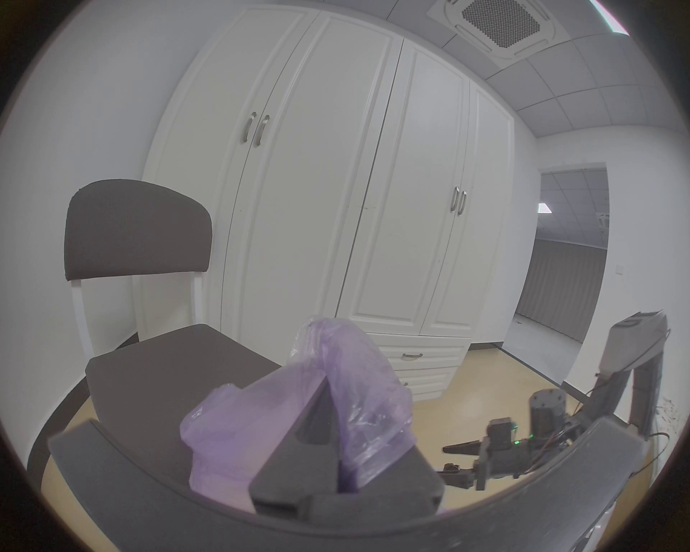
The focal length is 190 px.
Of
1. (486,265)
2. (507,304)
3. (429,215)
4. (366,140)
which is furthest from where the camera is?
(507,304)

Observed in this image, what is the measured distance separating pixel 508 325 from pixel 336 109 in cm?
276.9

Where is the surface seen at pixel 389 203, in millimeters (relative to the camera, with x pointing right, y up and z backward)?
(157, 255, -616)

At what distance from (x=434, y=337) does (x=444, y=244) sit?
0.43 meters

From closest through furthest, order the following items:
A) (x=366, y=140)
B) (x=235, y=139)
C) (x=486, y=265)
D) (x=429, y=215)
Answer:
(x=235, y=139) → (x=366, y=140) → (x=429, y=215) → (x=486, y=265)

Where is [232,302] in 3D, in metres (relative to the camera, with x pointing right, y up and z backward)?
(-0.381, -0.086, -0.570)

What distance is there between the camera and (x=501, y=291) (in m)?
1.69

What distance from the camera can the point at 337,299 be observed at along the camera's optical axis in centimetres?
65.3

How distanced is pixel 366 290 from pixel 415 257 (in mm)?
231

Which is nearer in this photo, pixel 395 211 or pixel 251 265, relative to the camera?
pixel 251 265

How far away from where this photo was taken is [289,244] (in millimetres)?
573

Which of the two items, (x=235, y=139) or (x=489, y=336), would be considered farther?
(x=489, y=336)

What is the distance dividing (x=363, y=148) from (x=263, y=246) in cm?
46.5

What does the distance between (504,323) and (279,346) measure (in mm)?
2554

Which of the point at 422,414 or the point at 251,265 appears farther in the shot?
the point at 422,414

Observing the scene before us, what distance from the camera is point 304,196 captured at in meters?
0.55

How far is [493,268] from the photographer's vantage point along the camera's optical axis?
81.1 cm

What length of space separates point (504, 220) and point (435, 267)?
532 mm

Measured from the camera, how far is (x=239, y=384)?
0.32 metres

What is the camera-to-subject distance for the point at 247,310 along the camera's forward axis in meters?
0.59

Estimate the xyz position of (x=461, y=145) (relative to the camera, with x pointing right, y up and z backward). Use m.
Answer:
(0.507, 0.573, -0.622)

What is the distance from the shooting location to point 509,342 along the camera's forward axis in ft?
6.91

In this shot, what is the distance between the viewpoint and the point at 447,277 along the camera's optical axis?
74.9 cm
